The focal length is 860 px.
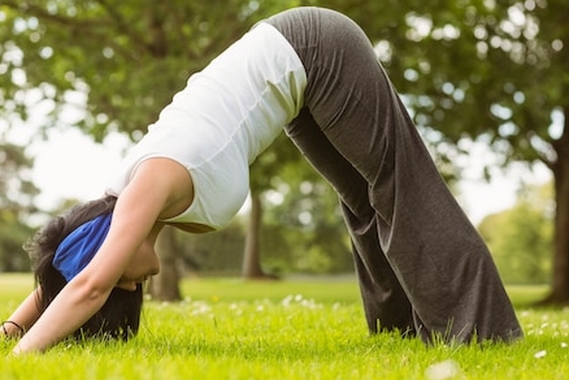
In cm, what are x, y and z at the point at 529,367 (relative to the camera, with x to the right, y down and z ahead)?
(116, 84, 414)

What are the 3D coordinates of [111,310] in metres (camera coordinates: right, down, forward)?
(-0.97, 0.67, 4.79)

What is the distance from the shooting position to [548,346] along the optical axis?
5152mm

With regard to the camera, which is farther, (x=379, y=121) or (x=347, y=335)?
(x=347, y=335)

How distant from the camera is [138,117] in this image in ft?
45.4

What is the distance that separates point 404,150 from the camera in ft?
16.7

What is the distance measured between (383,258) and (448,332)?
2.56 feet

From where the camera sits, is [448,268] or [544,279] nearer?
[448,268]

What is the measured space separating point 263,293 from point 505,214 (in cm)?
5330

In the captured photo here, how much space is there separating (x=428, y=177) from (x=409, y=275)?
585mm

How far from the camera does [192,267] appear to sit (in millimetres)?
50075

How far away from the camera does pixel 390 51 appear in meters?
17.1

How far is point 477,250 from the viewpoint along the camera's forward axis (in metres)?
5.04

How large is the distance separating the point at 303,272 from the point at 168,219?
46538 mm

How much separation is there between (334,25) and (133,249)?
1.89 metres

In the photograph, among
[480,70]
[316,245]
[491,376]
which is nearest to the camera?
[491,376]

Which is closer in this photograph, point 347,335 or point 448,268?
point 448,268

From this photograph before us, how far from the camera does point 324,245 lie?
168ft

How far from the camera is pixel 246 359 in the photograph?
14.0 ft

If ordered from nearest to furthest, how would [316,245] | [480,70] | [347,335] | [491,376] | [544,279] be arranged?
1. [491,376]
2. [347,335]
3. [480,70]
4. [316,245]
5. [544,279]

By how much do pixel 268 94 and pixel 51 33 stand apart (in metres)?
12.3

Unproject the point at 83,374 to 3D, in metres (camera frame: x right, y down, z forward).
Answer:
(-0.80, 0.73, 3.42)

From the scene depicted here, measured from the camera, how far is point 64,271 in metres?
4.52
